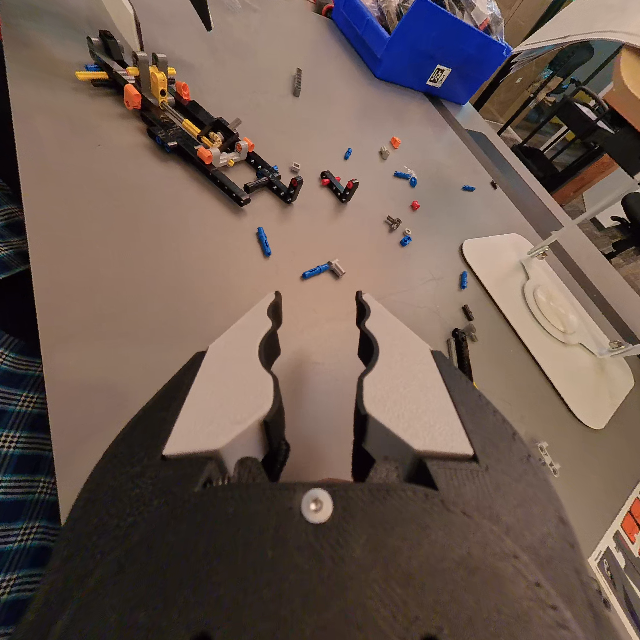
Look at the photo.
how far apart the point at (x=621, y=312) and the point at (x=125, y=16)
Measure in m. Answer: Approximately 0.660m.
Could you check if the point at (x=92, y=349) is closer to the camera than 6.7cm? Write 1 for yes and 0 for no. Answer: 0
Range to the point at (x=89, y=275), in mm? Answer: Approximately 148mm.
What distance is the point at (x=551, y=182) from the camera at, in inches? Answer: Approximately 62.4in.
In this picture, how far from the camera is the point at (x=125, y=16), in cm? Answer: Approximately 18.8cm.
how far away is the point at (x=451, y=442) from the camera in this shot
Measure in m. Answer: Approximately 0.064m.
